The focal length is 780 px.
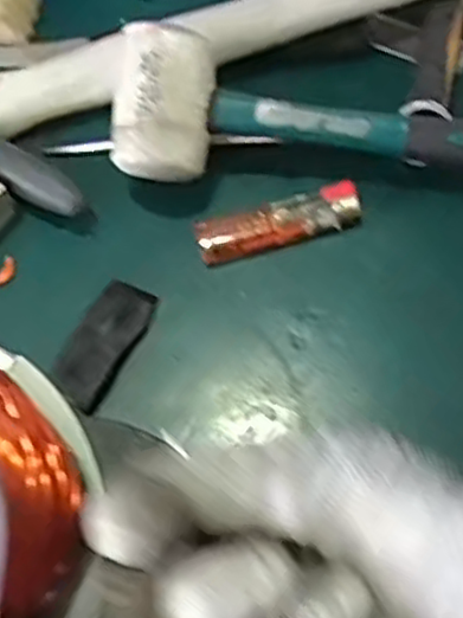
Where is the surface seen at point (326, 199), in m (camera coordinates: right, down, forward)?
(0.050, -0.057, 0.410)

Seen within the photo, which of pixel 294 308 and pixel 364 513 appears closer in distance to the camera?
pixel 364 513

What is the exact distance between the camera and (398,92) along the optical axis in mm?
445

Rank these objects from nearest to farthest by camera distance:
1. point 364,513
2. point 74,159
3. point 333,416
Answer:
point 364,513, point 333,416, point 74,159

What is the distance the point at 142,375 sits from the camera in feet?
1.295

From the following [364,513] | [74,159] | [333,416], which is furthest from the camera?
[74,159]

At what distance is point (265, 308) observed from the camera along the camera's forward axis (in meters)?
0.405

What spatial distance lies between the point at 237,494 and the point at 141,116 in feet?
0.834

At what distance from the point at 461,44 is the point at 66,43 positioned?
227 mm

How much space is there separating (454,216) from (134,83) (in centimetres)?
17.3

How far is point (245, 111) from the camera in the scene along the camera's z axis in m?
0.408

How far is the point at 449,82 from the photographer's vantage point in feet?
1.402

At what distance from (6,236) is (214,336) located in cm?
13.3

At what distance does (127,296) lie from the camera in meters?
0.409

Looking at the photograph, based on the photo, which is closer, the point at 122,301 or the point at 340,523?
the point at 340,523

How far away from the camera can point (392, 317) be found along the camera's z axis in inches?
15.47

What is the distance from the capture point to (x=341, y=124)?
1.315ft

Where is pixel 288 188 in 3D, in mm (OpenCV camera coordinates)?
(32, -65, 432)

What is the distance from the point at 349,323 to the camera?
39.6 cm

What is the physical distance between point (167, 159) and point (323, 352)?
123 millimetres

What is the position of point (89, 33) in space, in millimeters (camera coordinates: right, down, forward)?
(-84, -165, 498)

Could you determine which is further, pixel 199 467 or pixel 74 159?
pixel 74 159

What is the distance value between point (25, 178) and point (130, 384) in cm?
12.2
